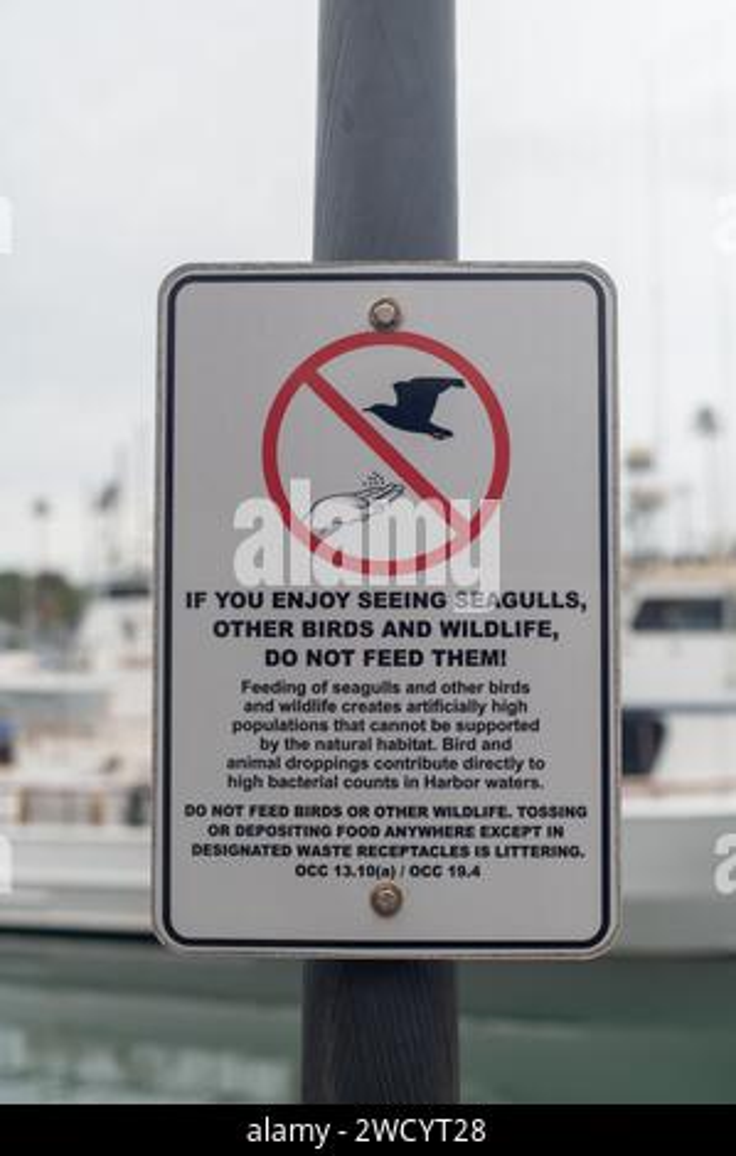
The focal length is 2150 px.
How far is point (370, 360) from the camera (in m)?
1.436
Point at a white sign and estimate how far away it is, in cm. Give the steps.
Pixel: (387, 611)
Opposite edges: (387, 266), (387, 955)
Span in the image = 955 - 266 = 689 px
Physical span ≈ 45.5 cm
Depth = focal length × physical span / span in the image = 2150 × 45.5 / 689 = 142.0 cm
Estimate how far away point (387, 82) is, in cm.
145.8
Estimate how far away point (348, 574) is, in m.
1.413
